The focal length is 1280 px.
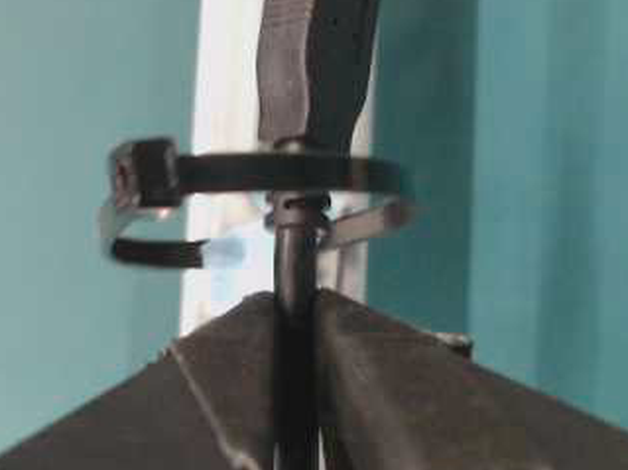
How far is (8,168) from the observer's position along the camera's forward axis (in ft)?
0.77

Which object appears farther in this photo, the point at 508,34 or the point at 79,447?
the point at 508,34

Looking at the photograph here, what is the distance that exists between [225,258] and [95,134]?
0.05 meters

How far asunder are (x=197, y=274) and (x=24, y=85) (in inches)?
2.48

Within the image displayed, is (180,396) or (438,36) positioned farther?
(438,36)

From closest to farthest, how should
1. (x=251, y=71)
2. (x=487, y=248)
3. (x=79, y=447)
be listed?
(x=79, y=447) → (x=251, y=71) → (x=487, y=248)

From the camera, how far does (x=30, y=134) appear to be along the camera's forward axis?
0.776ft

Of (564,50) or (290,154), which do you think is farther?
(564,50)

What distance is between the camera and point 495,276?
0.769 feet

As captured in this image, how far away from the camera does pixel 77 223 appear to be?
233 mm

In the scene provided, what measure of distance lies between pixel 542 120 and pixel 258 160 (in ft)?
0.38

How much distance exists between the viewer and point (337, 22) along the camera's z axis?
147 mm

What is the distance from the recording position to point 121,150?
0.430ft

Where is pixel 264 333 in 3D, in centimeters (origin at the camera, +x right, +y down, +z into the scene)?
(-0.5, 1.0, 13.3)

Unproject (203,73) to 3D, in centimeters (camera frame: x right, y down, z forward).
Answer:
(-1.9, -2.7, 21.5)

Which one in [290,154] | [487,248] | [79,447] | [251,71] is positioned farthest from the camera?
[487,248]

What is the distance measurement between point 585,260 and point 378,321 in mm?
107

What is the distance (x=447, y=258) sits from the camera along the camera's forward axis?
0.23 metres

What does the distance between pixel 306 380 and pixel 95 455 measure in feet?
0.14

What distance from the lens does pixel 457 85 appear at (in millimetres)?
242

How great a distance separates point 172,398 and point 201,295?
0.299 ft

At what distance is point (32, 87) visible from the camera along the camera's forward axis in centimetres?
23.8

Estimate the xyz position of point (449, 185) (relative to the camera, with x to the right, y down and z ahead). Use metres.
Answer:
(0.025, -0.009, 0.238)
